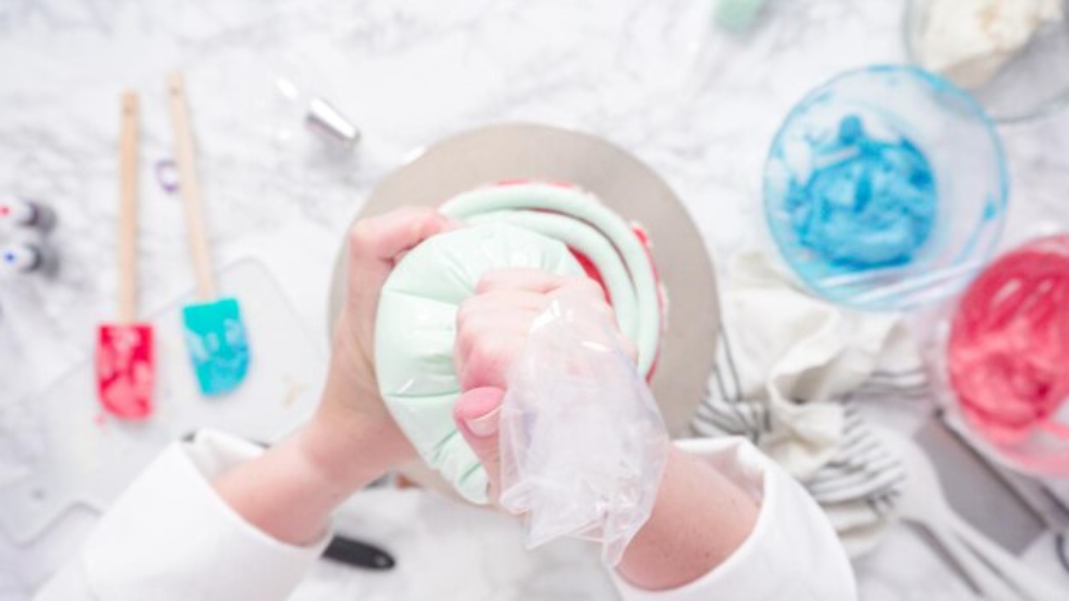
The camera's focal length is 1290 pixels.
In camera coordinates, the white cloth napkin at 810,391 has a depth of 0.989 m.
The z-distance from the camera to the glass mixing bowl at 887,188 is 1.010 m.
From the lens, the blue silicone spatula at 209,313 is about 1.012 m away.
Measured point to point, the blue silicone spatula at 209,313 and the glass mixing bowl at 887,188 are 0.540 m apart.
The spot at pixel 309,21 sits 1.054 m from the camera.
